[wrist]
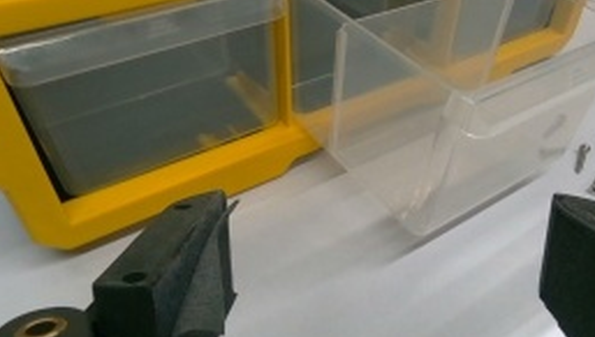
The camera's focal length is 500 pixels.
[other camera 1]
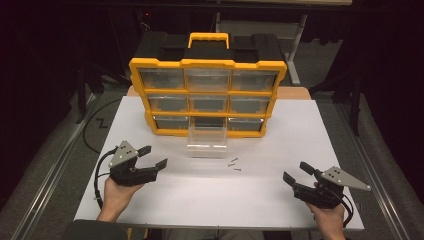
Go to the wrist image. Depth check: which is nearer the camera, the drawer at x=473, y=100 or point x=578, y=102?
drawer at x=473, y=100

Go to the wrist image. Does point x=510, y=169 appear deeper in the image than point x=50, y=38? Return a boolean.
true

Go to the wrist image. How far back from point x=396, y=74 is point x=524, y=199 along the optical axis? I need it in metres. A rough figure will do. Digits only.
0.08

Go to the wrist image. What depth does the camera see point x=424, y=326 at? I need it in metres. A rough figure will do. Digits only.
0.21

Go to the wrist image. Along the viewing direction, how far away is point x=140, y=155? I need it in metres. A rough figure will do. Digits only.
0.25

